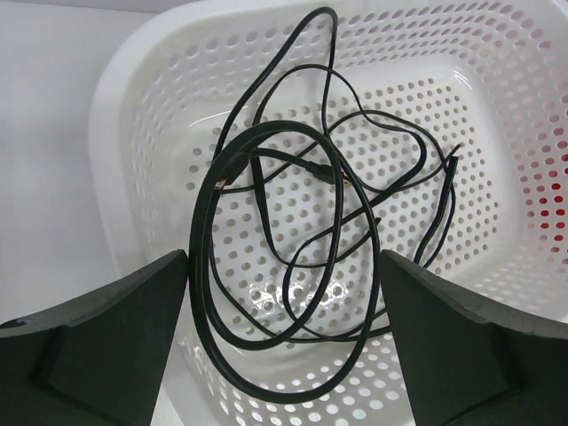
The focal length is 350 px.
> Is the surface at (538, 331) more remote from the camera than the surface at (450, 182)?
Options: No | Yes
No
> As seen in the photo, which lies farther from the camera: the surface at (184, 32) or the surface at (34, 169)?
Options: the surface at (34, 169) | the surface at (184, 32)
the surface at (34, 169)
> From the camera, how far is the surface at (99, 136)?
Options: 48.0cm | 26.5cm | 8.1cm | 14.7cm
14.7cm
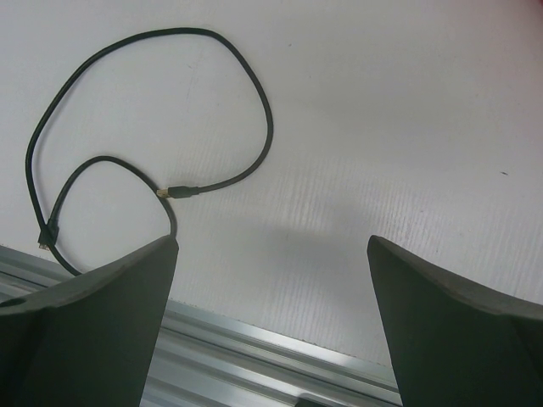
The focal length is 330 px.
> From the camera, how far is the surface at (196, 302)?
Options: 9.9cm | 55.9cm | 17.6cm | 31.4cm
31.4cm
